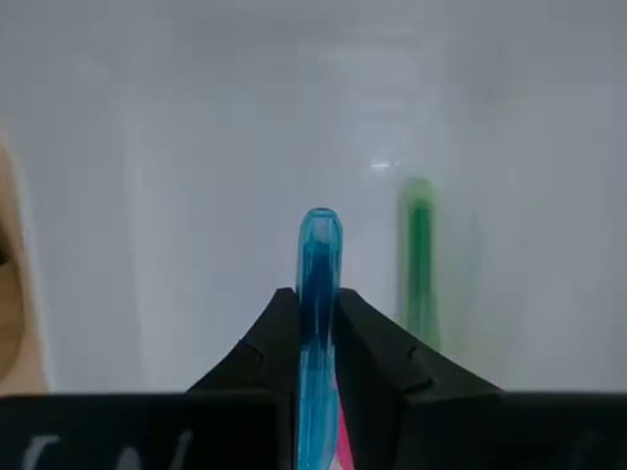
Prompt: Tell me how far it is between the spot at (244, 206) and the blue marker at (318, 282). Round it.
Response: 6 cm

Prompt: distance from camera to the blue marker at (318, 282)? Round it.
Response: 10 cm

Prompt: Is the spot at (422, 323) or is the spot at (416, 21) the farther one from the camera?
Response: the spot at (422, 323)

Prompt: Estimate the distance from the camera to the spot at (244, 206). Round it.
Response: 15 cm

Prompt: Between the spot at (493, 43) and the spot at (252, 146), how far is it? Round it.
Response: 8 cm

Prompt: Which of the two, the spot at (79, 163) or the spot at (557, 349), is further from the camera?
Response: the spot at (557, 349)

